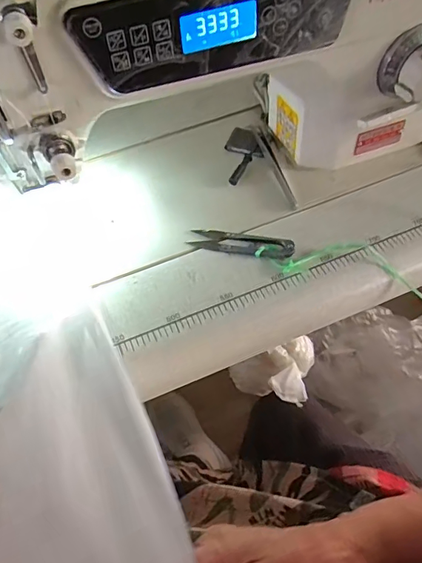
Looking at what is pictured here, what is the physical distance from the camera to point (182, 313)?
389 mm

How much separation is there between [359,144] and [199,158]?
16.7cm

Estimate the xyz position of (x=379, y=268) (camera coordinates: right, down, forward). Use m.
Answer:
(0.148, -0.011, 0.396)

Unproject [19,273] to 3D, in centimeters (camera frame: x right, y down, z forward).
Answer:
(-17.3, -0.7, 40.8)

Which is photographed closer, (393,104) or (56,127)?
(56,127)

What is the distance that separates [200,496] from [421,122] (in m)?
0.430

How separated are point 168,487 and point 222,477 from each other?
46.3cm

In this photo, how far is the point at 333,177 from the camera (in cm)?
45.6

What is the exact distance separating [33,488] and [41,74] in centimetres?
27.0

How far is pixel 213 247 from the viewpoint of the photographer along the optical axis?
42.1 cm

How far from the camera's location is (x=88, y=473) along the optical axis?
0.290 metres

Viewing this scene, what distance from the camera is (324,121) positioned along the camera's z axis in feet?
1.380

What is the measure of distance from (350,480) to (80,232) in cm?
36.0

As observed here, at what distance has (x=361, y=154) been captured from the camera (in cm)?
45.5

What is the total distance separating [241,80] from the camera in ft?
1.705

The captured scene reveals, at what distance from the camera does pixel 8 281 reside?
401mm

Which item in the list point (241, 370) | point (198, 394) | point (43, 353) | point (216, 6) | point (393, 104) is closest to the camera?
point (216, 6)

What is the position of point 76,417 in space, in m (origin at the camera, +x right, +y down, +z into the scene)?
(-0.094, 0.095, 0.316)

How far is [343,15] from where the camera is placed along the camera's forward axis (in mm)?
339

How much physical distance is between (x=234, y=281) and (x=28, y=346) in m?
0.177

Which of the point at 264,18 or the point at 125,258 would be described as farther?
the point at 125,258

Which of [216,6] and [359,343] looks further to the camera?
[359,343]

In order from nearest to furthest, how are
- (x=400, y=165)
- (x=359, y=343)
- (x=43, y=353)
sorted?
1. (x=43, y=353)
2. (x=400, y=165)
3. (x=359, y=343)
